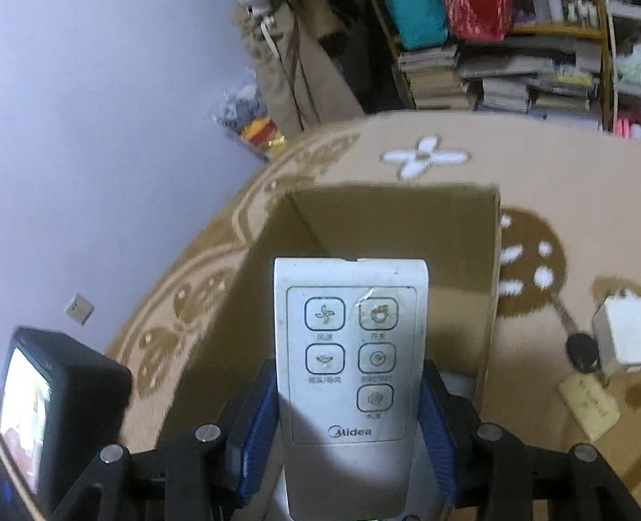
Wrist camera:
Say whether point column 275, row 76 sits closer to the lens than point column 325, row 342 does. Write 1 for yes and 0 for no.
0
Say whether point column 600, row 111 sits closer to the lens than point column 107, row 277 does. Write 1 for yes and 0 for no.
1
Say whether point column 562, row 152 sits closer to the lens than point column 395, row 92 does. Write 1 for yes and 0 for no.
1
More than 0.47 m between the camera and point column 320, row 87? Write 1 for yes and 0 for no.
1
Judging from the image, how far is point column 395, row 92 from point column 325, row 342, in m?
1.198 m
